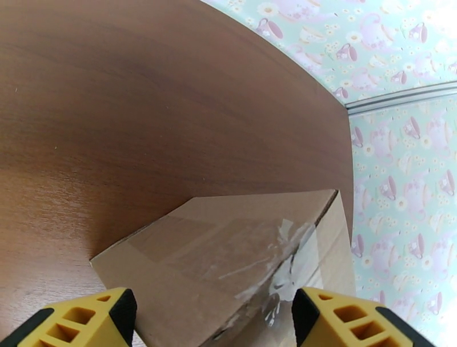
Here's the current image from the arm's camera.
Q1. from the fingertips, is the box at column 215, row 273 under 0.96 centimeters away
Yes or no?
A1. No

